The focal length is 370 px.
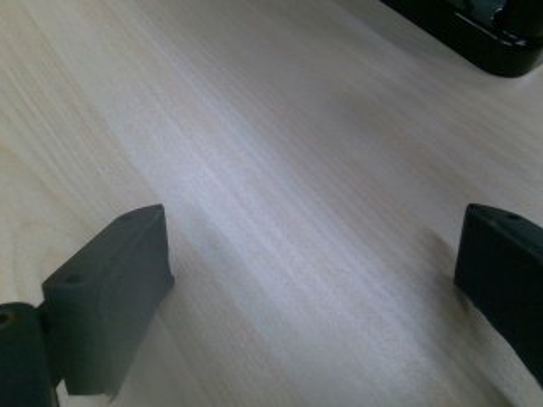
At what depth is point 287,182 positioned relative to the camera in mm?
117

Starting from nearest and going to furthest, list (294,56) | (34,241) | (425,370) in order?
(425,370)
(34,241)
(294,56)

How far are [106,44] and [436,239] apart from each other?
0.480ft

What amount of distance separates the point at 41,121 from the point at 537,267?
0.152 meters

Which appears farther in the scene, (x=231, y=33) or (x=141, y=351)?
(x=231, y=33)

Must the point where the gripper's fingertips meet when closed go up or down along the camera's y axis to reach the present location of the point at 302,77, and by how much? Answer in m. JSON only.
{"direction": "up", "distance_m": 0.054}

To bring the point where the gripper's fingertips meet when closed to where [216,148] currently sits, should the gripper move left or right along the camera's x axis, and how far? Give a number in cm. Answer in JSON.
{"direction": "left", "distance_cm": 3.0}

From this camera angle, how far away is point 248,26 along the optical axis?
0.508 ft

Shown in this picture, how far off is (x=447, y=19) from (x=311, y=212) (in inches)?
3.76

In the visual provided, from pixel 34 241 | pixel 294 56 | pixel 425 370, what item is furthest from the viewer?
pixel 294 56

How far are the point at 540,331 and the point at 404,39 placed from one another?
123mm

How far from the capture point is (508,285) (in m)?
0.072

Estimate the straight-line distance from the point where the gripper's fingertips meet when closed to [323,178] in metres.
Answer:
0.016

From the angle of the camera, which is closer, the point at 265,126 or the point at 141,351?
the point at 141,351

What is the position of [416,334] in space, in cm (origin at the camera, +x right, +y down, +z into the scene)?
(3.7, 3.4, 9.4)

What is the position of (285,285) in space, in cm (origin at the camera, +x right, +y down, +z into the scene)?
(0.4, 2.3, 10.1)

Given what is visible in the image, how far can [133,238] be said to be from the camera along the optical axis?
0.234ft

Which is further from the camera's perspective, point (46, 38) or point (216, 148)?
point (46, 38)

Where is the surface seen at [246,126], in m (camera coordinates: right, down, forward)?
(-0.009, -0.027, 0.129)

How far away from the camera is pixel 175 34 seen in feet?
0.505

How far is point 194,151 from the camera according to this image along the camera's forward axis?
124mm

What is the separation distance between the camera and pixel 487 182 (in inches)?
4.53

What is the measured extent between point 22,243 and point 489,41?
0.552ft

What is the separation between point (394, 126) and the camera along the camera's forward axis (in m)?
0.127

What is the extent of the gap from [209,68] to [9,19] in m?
0.096

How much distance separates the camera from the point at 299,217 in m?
0.111

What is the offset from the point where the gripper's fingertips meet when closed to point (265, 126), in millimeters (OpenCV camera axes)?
(-13, -33, 16)
